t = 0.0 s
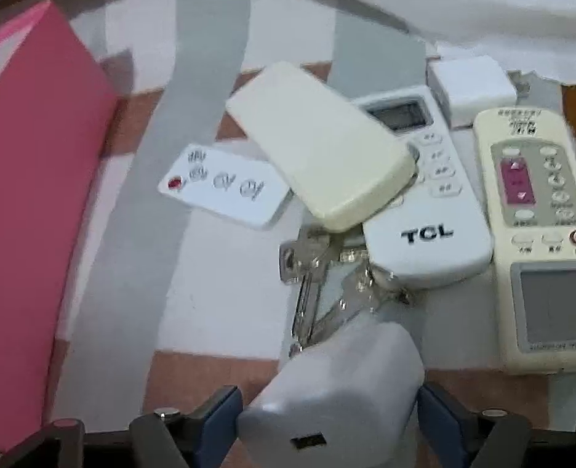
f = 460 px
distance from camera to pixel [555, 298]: 6.5 inches
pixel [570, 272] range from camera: 6.6 inches
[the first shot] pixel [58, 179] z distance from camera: 10.5 inches
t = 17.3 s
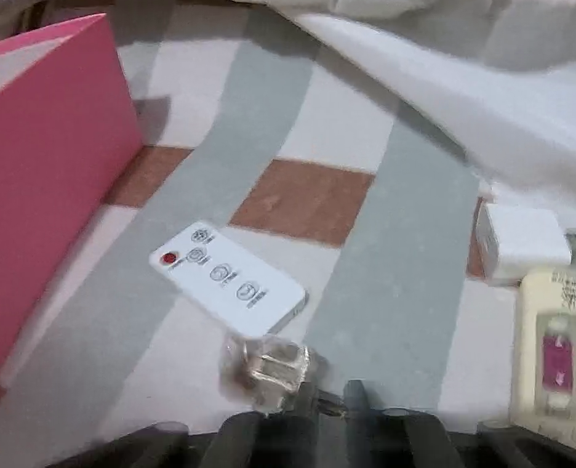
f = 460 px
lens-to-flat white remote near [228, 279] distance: 8.7 inches
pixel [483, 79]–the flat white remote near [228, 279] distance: 7.7 inches
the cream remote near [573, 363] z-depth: 6.0 inches
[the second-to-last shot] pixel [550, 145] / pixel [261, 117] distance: 6.2 inches
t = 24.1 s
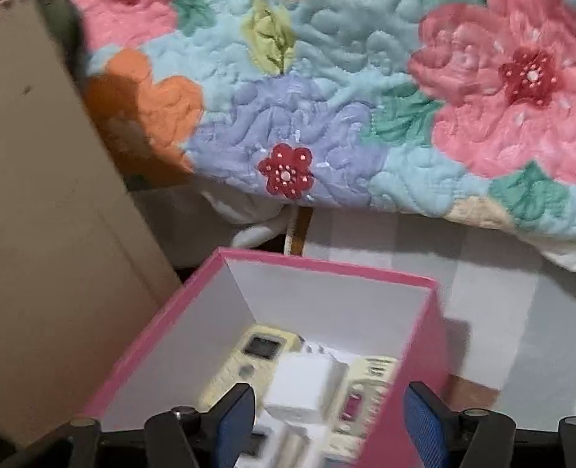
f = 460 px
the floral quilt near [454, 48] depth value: 10.9 inches
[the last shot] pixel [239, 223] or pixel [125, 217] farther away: pixel [239, 223]
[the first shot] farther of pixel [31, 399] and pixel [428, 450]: pixel [31, 399]
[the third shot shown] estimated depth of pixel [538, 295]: 12.8 inches
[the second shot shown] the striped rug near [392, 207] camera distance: 9.9 inches
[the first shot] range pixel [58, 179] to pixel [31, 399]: 5.3 inches
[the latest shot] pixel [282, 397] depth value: 13.7 inches
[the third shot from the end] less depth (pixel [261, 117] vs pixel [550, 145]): pixel [550, 145]
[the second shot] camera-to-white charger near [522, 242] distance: 7.7 inches
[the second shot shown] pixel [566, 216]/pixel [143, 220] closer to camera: pixel [566, 216]
